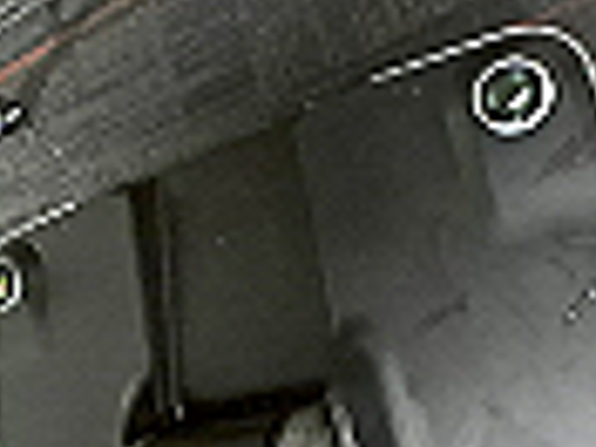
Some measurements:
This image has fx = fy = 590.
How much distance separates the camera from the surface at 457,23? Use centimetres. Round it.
71 cm
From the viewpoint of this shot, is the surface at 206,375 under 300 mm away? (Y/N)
N
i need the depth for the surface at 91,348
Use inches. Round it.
23 in
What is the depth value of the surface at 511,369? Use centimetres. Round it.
40 cm
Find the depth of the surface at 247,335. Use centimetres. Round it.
53 cm
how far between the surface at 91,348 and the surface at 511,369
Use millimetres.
392 mm
